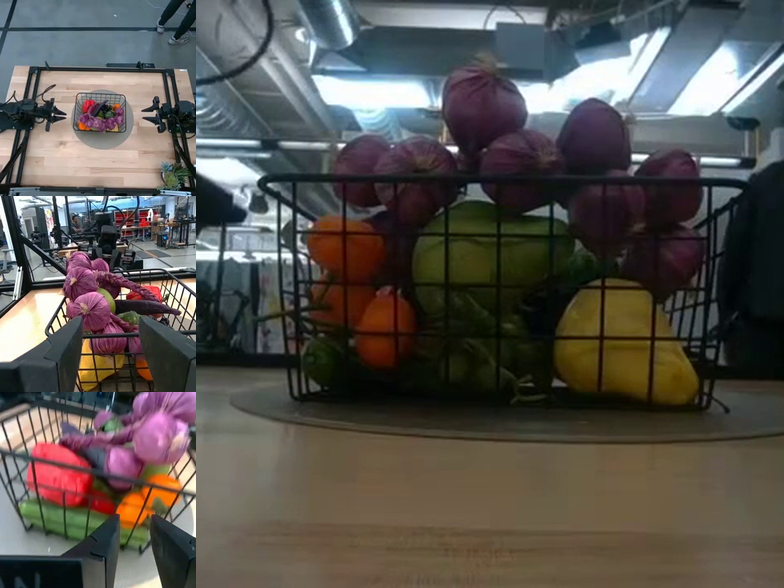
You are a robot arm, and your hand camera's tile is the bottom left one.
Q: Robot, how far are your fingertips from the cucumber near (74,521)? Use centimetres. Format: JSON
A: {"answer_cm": 12.7}
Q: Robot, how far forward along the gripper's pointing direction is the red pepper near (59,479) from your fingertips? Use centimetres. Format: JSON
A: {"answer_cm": 9.9}
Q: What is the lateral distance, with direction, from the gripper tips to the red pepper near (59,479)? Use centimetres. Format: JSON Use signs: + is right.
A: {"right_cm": -8.0}
